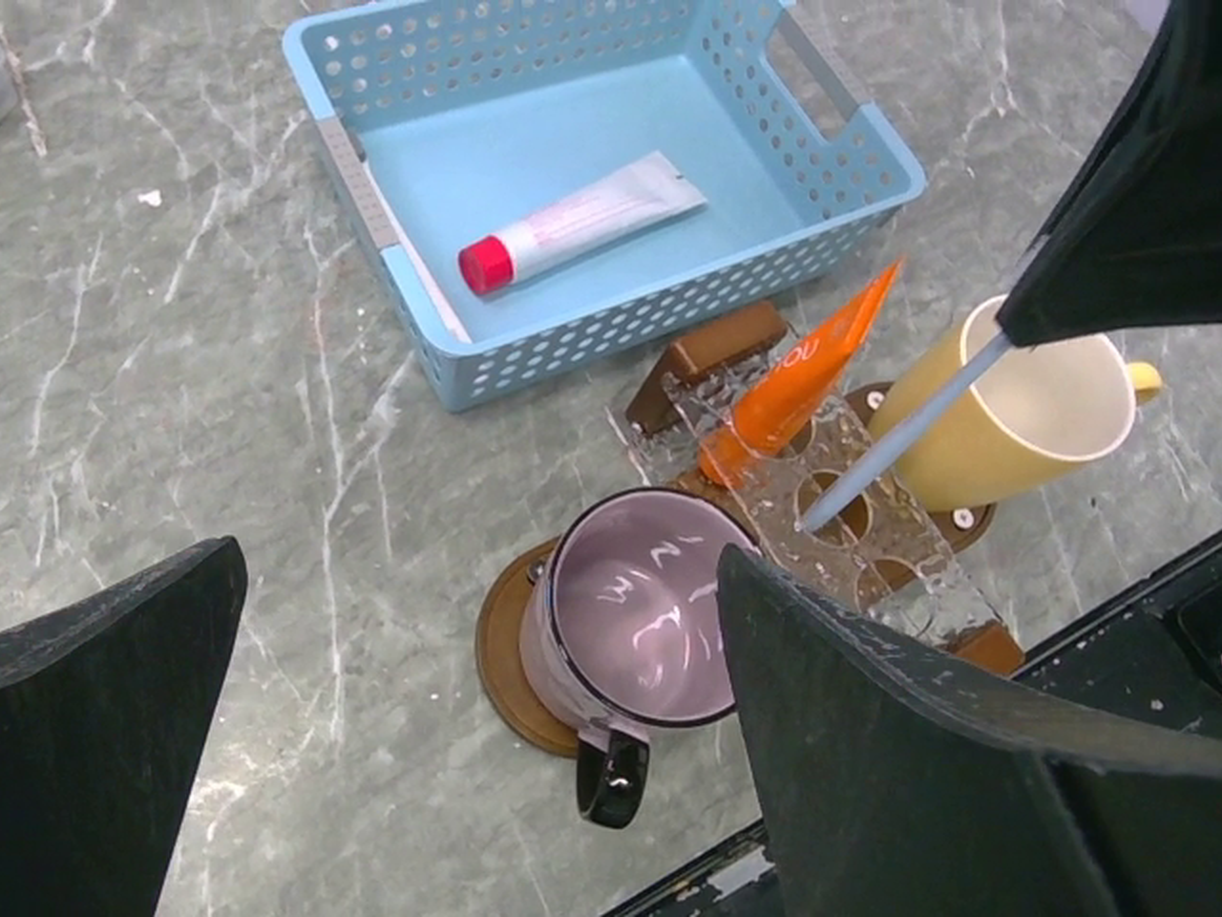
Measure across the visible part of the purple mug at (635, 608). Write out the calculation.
True span ≈ 12.2 cm
Edges: (602, 824), (654, 488)
Span in pixels = √((654 − 602)² + (824 − 488)²) = 340 px
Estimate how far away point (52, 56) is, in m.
0.49
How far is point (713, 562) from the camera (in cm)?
33.4
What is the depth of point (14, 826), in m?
0.08
